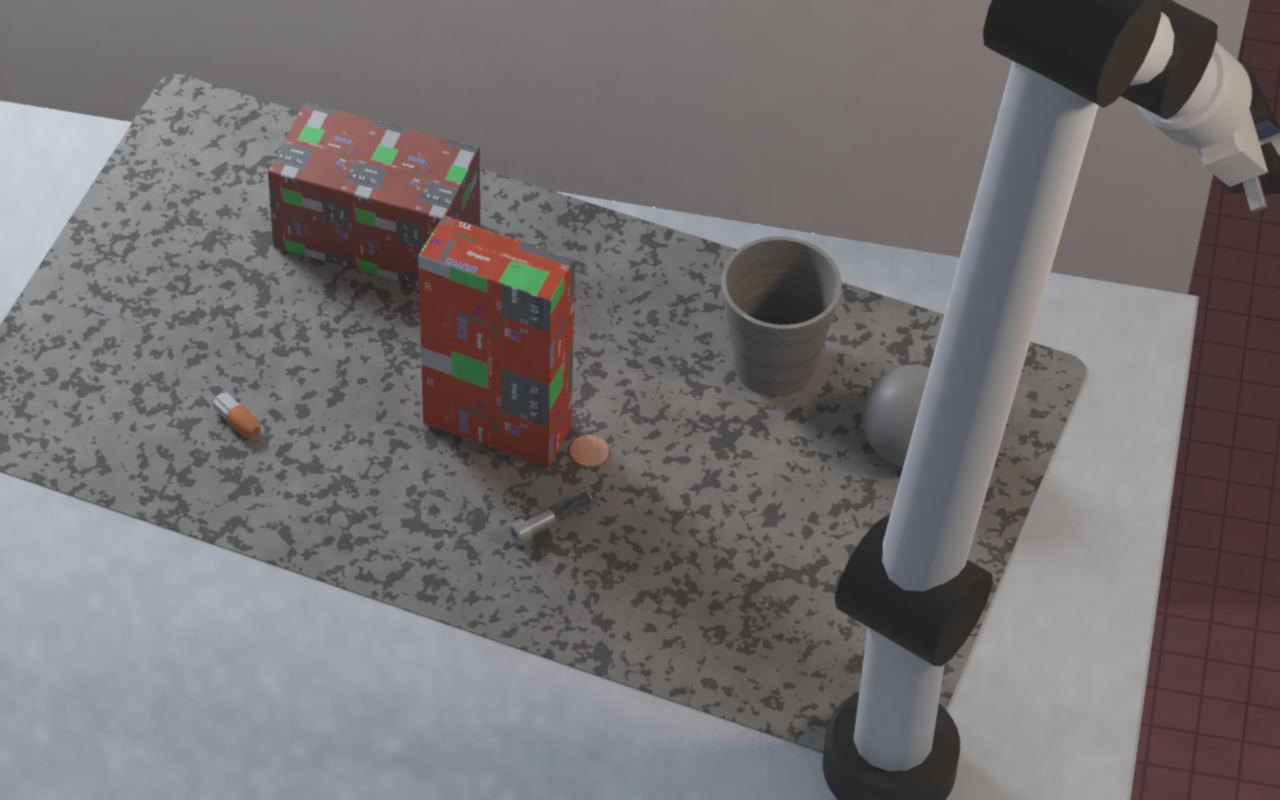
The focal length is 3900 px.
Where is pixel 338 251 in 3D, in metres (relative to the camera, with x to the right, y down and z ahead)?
(-0.203, -0.100, 2.617)

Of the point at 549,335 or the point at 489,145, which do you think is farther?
the point at 489,145

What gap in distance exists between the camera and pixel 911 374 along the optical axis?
2.498 meters

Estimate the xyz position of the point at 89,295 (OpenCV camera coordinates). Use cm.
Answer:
(-36.8, -7.0, 260.7)

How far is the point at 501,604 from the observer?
8.064 feet

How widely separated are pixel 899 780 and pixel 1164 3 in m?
0.492

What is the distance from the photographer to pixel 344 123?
8.547 feet

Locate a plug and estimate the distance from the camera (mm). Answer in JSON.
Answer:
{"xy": [237, 416], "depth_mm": 2529}

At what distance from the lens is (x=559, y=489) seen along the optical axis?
251.6 cm

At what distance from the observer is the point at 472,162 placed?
8.488ft

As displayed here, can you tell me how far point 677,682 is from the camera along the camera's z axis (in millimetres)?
2424

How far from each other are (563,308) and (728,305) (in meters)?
0.133

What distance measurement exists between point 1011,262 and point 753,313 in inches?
21.37

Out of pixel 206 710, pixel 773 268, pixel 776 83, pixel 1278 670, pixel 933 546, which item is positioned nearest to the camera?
pixel 933 546

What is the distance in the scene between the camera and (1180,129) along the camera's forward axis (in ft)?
7.536

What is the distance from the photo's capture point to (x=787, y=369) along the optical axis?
2540mm

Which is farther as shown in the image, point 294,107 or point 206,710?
point 294,107

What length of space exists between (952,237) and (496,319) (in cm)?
79.5
